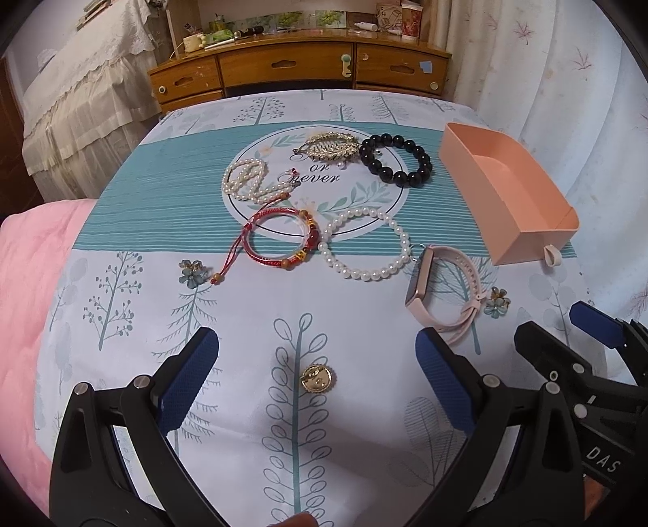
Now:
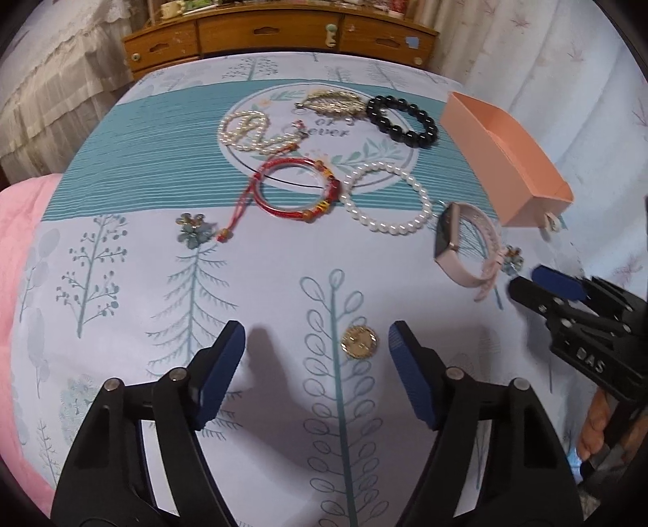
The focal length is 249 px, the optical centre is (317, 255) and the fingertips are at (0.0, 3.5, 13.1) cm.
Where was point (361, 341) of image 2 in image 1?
[319, 378]
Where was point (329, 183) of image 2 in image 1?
[308, 232]
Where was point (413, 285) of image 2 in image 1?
[378, 330]
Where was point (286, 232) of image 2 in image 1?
[267, 278]
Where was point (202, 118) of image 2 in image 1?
[210, 165]
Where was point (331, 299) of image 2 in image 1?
[298, 339]
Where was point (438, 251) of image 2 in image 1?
[409, 298]
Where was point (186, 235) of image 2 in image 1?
[185, 277]
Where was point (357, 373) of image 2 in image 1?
[312, 405]
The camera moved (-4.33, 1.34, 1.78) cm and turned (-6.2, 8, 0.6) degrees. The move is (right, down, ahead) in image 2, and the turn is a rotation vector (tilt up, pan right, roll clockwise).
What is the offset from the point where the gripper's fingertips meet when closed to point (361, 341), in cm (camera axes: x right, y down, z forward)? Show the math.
Same point in image 1: (319, 378)
Lens distortion: small
With the camera's turn undone = (319, 378) rotated by (6.2, -8, -0.6) degrees = (286, 347)
Disparity in x = 286 - 361 = -75 px
Pixels from centre = 286 - 317 = -31 px
Depth = (focal length * move right - pixels from centre * move ahead) / disparity = (249 * (-4.33) - (-31) * 1.78) / (-75) = (-1078.17 - (-55.18)) / (-75) = -1022.99 / (-75) = 13.6 cm
Right of the camera ~ 2.6 cm
Down from the camera ~ 4.9 cm
Offset = (right, down, depth) - fingertips = (2.6, 4.9, 13.6) - (0.0, 3.5, 13.1) = (2.6, 1.4, 0.5) cm
Between the fingers? maybe
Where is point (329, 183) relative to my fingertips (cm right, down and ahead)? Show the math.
Same point in image 1: (308, 232)
Lens distortion: small
With the camera's turn undone = (308, 232) rotated by (6.2, -8, -0.6) degrees = (272, 204)
Disparity in x = 272 - 329 = -57 px
Pixels from centre = 272 - 317 = -45 px
Depth = (focal length * move right - pixels from centre * move ahead) / disparity = (249 * (-4.33) - (-45) * 1.78) / (-57) = (-1078.17 - (-80.1)) / (-57) = -998.07 / (-57) = 17.5 cm
Right of the camera = (x - centre x) * depth / focal length = (329 - 317) * 17.5 / 249 = 0.8 cm
Down from the camera = (y - centre y) * depth / focal length = (183 - 255) * 17.5 / 249 = -5.1 cm
Offset = (right, down, depth) - fingertips = (0.8, -5.1, 17.5) - (0.0, 3.5, 13.1) = (0.8, -8.6, 4.4) cm
Between the fingers? no
